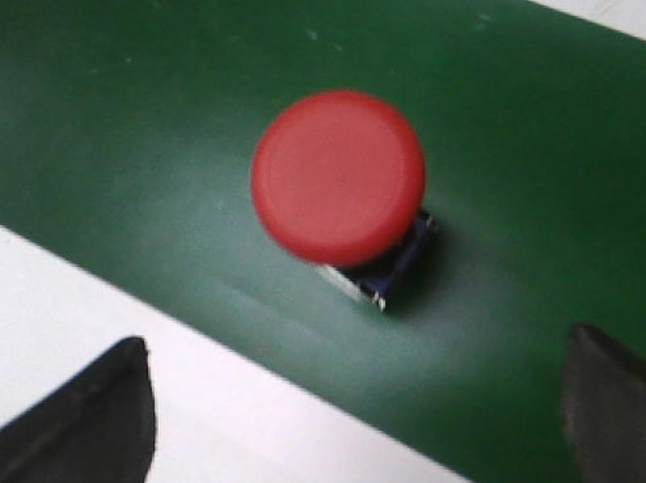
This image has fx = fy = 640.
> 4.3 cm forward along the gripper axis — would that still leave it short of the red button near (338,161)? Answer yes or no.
No
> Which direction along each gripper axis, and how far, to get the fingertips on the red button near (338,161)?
Left 0.6 cm; up 3.6 cm; forward 2.0 cm
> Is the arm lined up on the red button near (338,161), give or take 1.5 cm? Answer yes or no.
No
